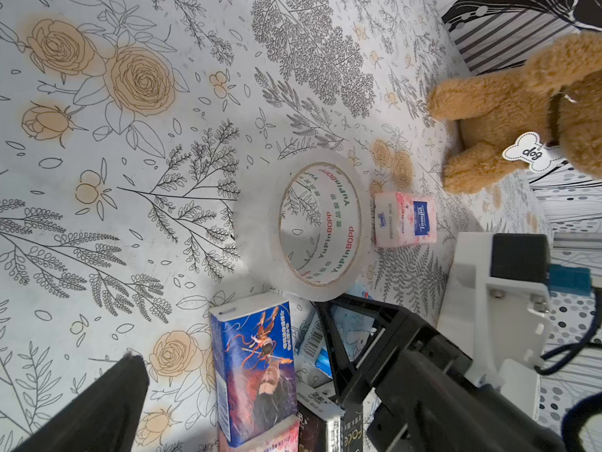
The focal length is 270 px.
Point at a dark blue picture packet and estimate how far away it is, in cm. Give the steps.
Location: (259, 366)
Edges: (216, 372), (294, 366)
Size in pixels = √((294 − 216)² + (372 − 366)²) = 78 px
Actual size ≈ 5.2 cm
Distance = focal length × actual size / size in pixels = 270 × 5.2 / 78 = 18.0 cm
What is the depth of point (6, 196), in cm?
13.3
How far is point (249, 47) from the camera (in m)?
0.211
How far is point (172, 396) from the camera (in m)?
0.172
